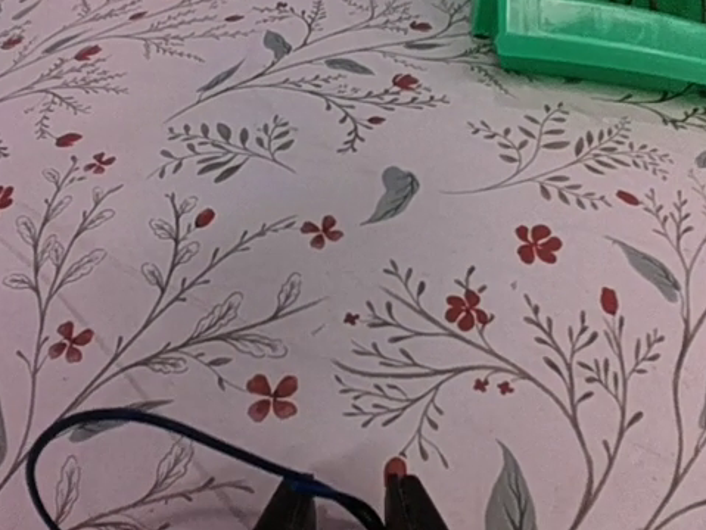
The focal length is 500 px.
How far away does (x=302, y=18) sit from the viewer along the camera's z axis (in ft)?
0.77

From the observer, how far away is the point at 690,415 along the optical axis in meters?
0.12

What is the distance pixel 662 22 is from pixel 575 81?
2.04 inches

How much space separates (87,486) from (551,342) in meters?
0.13

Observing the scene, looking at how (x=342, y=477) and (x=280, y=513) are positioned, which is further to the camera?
(x=342, y=477)

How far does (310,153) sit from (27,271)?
107mm

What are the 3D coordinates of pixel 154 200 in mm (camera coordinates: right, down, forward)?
(-68, -21, 161)

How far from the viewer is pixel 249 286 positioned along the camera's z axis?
0.14m

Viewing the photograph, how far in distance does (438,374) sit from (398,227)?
50 mm

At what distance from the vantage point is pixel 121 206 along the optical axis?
6.27 inches

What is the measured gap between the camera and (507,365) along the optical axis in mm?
129

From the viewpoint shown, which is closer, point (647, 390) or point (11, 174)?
point (647, 390)

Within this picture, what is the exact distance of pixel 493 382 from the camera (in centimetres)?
12.6

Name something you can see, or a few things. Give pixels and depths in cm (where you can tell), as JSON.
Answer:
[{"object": "cable", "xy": [183, 430]}, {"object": "green bin", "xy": [590, 34], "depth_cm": 17.0}]

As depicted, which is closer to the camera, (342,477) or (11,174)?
(342,477)

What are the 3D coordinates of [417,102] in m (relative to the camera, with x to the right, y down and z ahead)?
(0.026, -0.065, 0.193)

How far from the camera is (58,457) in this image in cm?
11.0

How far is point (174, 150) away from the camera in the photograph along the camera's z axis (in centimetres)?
17.6
